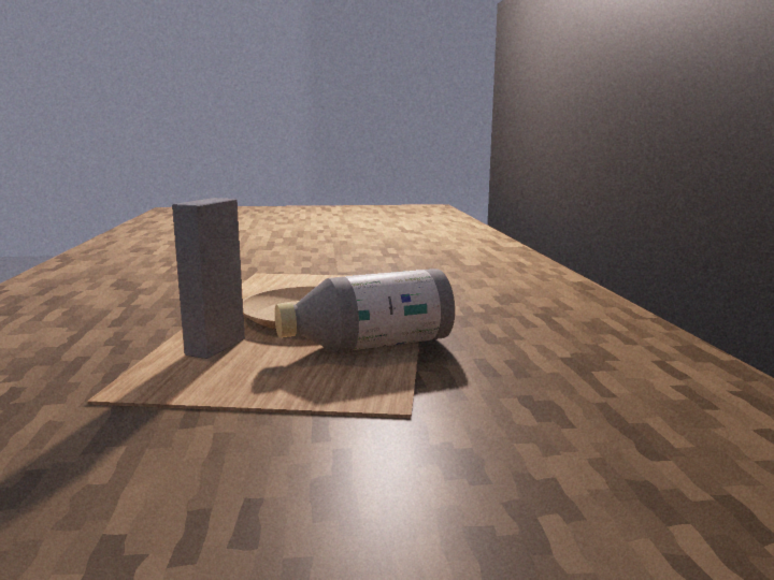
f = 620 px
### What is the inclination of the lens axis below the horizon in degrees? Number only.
14

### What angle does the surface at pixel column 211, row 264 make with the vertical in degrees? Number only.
0

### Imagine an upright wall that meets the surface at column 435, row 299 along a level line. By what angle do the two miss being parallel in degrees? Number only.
25

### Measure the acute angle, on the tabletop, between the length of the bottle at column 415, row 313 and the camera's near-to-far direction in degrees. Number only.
68

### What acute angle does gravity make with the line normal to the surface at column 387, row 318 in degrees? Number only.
86

